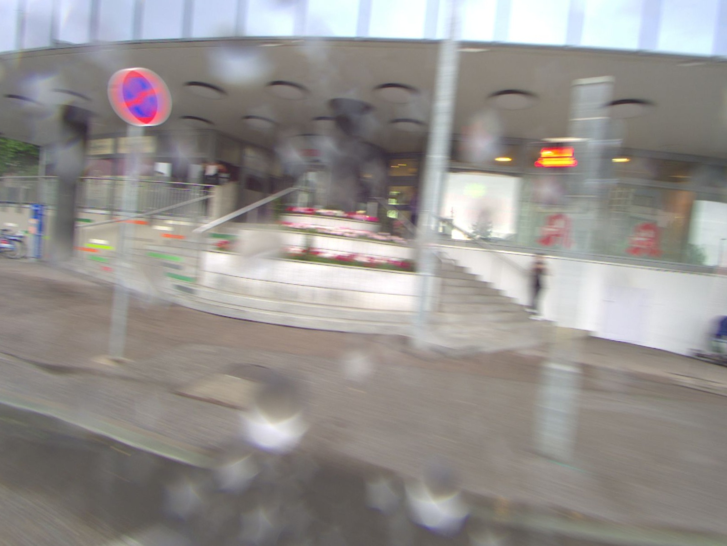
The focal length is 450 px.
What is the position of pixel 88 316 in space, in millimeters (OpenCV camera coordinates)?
(-4372, 678, 7227)

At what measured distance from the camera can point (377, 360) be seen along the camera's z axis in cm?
651

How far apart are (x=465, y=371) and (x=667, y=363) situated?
20.1 ft

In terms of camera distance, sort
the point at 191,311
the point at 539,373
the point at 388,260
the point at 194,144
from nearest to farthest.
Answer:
the point at 194,144
the point at 539,373
the point at 191,311
the point at 388,260

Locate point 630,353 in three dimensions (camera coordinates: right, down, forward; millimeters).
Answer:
(6240, 1817, 10265)

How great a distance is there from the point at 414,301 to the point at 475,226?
4852 millimetres

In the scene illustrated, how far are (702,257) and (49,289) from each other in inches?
648

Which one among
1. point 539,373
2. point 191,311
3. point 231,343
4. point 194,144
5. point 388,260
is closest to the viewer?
point 194,144

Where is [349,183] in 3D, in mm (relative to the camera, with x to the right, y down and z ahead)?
(-340, -2145, 11271)

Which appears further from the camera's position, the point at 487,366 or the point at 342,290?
the point at 342,290

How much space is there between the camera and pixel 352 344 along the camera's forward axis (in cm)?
720

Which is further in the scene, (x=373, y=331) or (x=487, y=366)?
(x=373, y=331)

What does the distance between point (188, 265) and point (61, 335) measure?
4831mm

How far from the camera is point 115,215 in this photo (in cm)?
1436

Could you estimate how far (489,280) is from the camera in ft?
41.8

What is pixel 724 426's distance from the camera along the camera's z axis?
17.8ft

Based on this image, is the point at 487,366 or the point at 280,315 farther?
the point at 280,315

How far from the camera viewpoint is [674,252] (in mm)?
12422

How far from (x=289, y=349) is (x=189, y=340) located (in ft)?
4.81

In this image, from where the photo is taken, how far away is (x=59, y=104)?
4837 millimetres

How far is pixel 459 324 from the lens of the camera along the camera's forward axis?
917cm

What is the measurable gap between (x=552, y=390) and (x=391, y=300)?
341 centimetres

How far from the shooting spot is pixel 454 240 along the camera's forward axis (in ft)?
42.3
